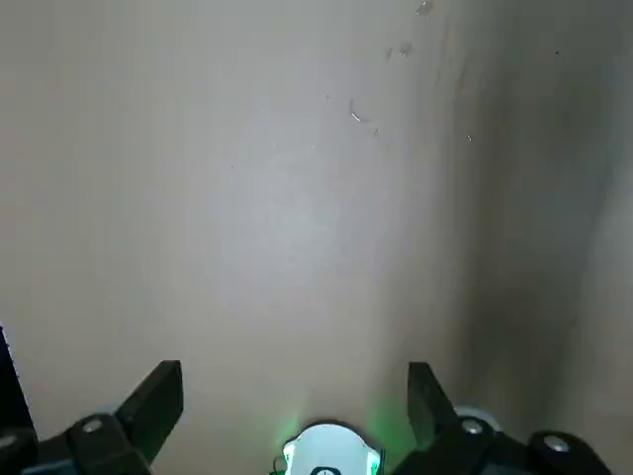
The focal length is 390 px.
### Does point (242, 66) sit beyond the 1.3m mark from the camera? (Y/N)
N

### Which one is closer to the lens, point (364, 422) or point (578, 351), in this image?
point (578, 351)

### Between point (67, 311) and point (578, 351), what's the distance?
0.912m

